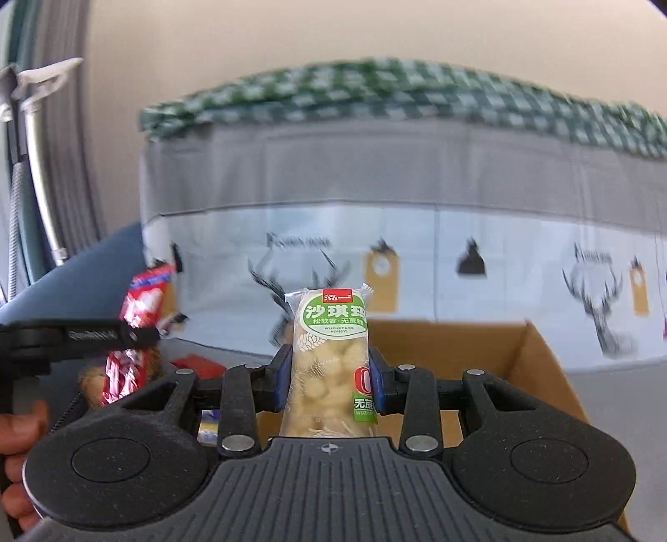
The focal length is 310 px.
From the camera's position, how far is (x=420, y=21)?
0.526 m

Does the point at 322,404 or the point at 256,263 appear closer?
the point at 322,404

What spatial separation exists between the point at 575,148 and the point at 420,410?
69.8 cm

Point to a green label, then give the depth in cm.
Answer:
(332, 359), 12.2 cm

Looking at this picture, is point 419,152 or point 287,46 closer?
point 419,152

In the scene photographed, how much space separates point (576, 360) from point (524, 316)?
5.41 inches

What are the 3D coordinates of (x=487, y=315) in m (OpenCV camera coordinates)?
(0.283, 0.065, 0.511)

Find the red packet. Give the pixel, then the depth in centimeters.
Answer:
(142, 309), 23.4 centimeters

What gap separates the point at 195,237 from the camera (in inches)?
23.01

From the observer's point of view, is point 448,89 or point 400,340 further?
point 448,89

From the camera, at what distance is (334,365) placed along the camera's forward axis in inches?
4.74

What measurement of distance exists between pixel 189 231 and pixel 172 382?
57.4 centimetres

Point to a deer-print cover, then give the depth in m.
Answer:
[417,259], 0.542 m

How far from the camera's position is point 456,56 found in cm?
55.2

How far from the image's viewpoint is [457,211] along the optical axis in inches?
20.41

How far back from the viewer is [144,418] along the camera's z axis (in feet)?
0.191

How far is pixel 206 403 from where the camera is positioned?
83 millimetres

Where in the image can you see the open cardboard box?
(538, 350)

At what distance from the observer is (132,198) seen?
0.808 meters

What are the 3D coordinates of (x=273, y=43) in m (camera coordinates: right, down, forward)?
(-0.139, -0.573, 0.586)

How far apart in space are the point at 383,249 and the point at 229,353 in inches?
12.50
